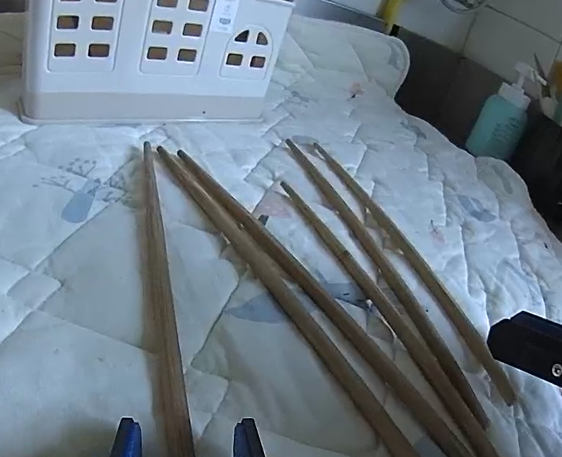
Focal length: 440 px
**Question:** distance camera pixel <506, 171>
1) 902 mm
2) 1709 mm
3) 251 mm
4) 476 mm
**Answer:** 4) 476 mm

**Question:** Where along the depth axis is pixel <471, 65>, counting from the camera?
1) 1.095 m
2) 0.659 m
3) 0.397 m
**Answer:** 2) 0.659 m

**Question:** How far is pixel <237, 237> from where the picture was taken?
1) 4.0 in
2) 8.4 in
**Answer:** 2) 8.4 in

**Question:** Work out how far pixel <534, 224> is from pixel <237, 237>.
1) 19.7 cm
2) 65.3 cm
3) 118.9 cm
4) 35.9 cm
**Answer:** 4) 35.9 cm

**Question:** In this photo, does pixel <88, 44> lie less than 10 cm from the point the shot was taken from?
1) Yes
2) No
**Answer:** 2) No

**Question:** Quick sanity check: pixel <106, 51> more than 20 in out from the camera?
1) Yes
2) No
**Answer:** 2) No

